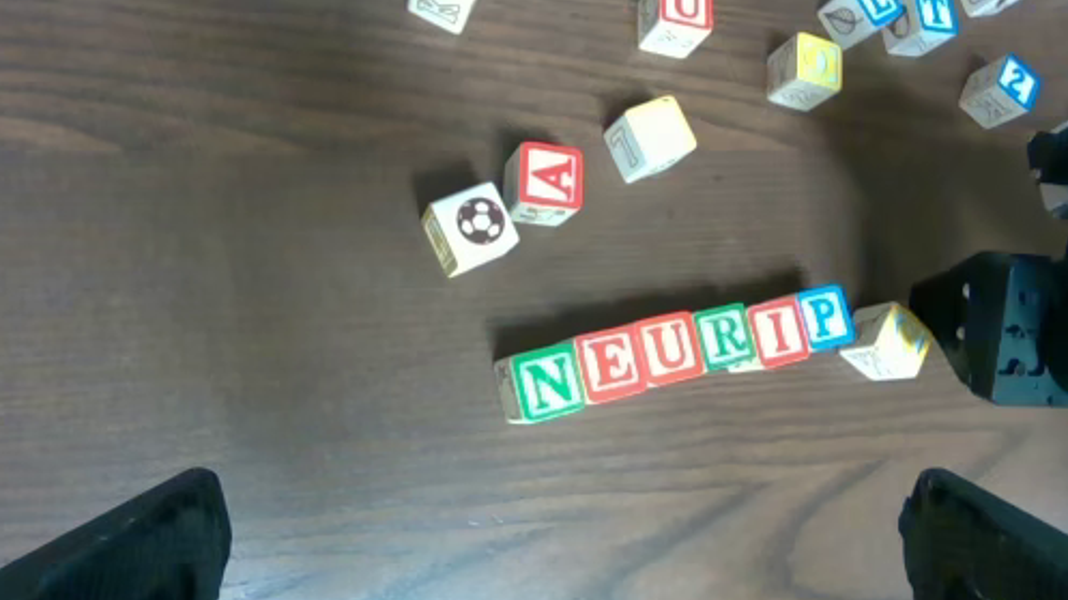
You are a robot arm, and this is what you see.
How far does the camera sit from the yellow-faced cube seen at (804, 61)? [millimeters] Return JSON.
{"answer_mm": 385}

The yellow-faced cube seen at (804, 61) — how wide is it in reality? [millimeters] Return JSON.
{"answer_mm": 40}

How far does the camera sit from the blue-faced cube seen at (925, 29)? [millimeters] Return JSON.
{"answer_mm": 424}

